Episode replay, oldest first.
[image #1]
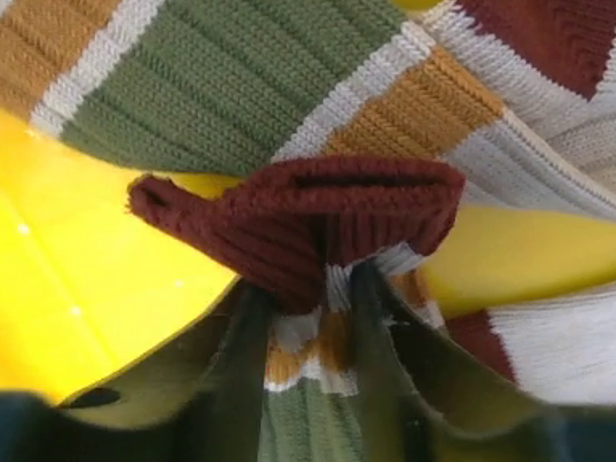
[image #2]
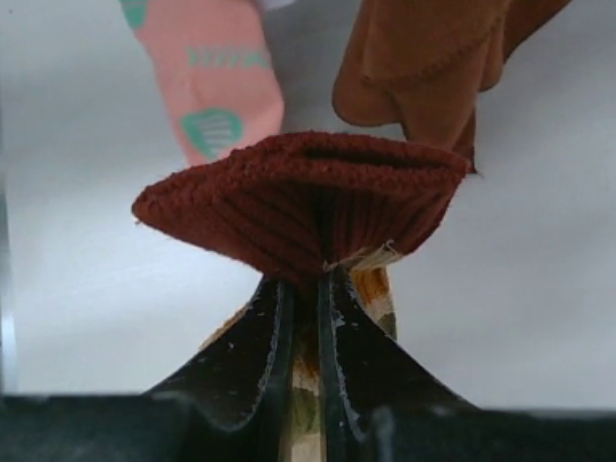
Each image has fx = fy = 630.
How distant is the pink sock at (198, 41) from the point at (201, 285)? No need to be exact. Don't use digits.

Sixteen centimetres

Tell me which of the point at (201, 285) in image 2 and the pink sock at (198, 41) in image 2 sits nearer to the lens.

The pink sock at (198, 41) in image 2

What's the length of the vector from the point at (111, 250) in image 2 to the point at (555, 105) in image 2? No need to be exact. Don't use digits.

Thirty-two centimetres

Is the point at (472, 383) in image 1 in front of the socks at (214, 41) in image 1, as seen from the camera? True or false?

True

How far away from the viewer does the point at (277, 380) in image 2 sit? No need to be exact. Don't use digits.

Eight centimetres

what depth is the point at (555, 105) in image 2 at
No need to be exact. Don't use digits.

Forty-three centimetres

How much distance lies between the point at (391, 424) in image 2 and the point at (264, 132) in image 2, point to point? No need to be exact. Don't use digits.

Thirty-five centimetres

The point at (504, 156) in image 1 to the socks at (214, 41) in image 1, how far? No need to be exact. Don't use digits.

Six centimetres

